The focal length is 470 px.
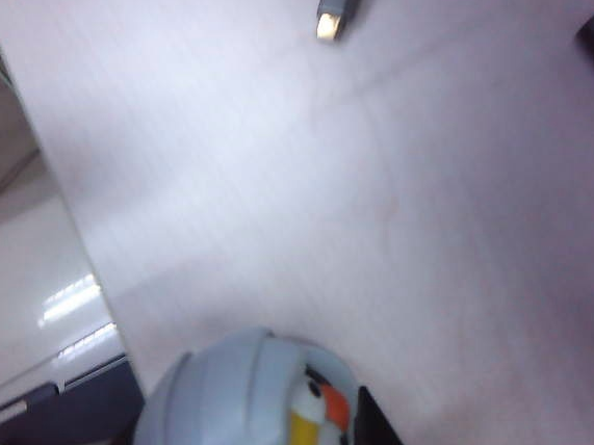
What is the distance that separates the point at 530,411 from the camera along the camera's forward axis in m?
0.13

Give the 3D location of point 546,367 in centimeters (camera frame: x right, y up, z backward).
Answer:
(6.8, -4.0, -12.9)

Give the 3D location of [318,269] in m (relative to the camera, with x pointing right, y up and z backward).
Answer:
(0.007, -0.014, -0.143)

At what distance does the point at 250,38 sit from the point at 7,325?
37.38 inches

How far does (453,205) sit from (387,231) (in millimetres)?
21

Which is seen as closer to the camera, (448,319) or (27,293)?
(448,319)

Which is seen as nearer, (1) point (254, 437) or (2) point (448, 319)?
(1) point (254, 437)

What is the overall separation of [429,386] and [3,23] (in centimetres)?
19.6

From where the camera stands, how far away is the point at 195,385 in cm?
7.7

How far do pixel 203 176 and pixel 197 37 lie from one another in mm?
52

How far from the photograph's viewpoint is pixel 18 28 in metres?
0.18

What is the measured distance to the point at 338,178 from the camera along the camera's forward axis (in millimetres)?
149

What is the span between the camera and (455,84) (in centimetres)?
15.2

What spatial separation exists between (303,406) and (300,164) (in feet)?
0.29

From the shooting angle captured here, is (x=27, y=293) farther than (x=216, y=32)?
Yes

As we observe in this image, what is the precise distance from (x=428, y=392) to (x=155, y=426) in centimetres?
7.9

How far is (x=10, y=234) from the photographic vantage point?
38.11 inches

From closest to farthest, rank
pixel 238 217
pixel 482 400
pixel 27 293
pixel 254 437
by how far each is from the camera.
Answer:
1. pixel 254 437
2. pixel 482 400
3. pixel 238 217
4. pixel 27 293

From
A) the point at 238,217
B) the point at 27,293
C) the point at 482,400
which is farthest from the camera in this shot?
the point at 27,293

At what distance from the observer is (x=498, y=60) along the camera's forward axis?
0.15 m

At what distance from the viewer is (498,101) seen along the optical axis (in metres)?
0.15

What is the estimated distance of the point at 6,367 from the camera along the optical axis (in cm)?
89.2

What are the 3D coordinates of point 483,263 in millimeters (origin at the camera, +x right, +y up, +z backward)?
(55, -12, -137)
